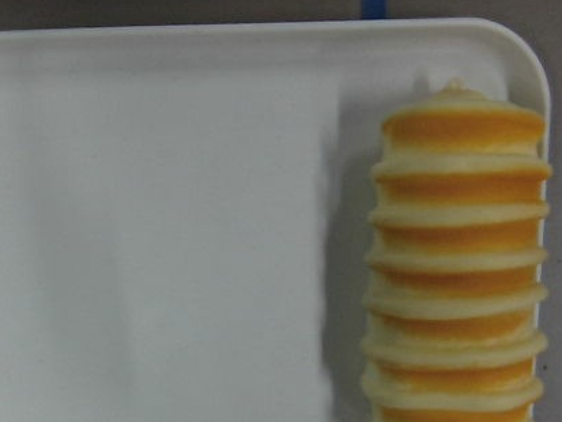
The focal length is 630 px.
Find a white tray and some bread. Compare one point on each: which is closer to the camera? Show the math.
White tray: pixel (82, 245), depth: about 24.0 cm
Bread: pixel (453, 341), depth: about 21.1 cm
Compare the depths: 21.1 < 24.0
Closer: bread
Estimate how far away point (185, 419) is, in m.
0.255
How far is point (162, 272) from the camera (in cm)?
24.4
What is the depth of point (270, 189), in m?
0.241
